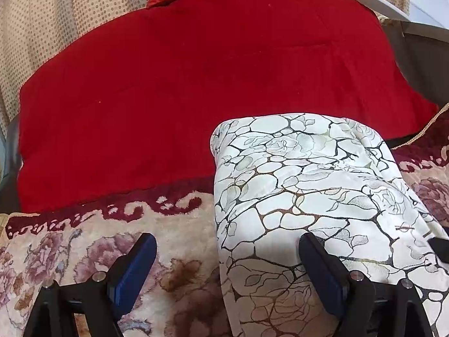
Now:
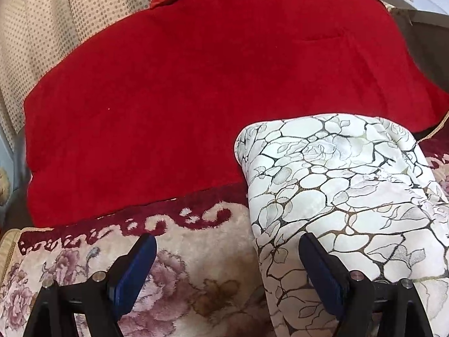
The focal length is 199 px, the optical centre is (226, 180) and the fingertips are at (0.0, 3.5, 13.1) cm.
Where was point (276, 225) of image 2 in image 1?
[232, 204]
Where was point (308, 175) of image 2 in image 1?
[265, 162]
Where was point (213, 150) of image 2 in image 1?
[192, 144]
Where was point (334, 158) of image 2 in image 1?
[295, 150]
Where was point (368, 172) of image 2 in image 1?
[325, 162]
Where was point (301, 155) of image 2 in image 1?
[264, 147]
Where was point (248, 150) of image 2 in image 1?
[220, 142]
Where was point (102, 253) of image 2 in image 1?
[83, 233]
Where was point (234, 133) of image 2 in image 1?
[213, 129]
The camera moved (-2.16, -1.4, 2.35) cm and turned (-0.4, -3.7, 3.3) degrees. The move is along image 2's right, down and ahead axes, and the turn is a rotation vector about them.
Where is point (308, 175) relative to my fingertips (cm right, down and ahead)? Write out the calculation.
In image 1: (265, 162)
Lens distortion: too large to triangulate
Estimated depth ≈ 15.6 cm
Right of the camera ≈ 6.8 cm
Down from the camera ≈ -0.5 cm
From the fingertips = (right, down, depth) − fingertips = (6.8, -0.5, 15.6) − (0.0, 3.5, 13.1) = (6.8, -4.0, 2.5) cm
Would closing now pinch that exact spot? no
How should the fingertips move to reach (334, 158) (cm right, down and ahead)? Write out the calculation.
In image 1: (295, 150)
Lens distortion: too large to triangulate
Estimated depth ≈ 16.1 cm
Right of the camera ≈ 9.8 cm
Down from the camera ≈ -2.0 cm
From the fingertips = (right, down, depth) − fingertips = (9.8, -2.0, 16.1) − (0.0, 3.5, 13.1) = (9.8, -5.5, 3.0) cm
Would closing now pinch that exact spot? no
